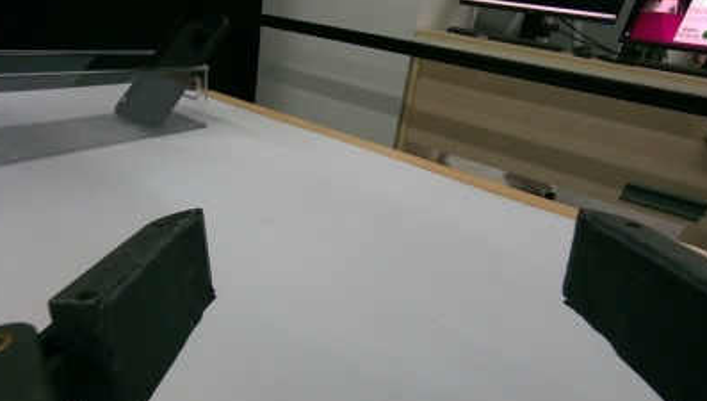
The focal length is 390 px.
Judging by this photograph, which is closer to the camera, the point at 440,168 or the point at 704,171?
the point at 440,168

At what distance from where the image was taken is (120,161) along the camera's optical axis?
0.362 m

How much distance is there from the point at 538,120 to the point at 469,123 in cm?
23.7

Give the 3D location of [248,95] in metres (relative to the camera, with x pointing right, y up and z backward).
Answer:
(-0.424, 0.424, -1.557)

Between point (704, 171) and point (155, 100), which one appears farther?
point (704, 171)

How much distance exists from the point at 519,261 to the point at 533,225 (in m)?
0.076

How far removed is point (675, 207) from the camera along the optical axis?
1189mm

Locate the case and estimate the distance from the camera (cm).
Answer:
[166,77], 41.9 cm

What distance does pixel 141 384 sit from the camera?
64mm

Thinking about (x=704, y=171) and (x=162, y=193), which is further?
(x=704, y=171)

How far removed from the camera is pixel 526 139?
53.38 inches

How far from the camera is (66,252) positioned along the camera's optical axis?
235mm

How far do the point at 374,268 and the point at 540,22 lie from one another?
176.6cm

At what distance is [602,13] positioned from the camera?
4.680 feet

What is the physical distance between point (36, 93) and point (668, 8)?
1.779 metres

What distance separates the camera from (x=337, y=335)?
208 mm

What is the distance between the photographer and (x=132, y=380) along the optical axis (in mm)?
62

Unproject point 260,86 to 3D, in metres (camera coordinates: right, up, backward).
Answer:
(-0.443, 0.545, -1.845)
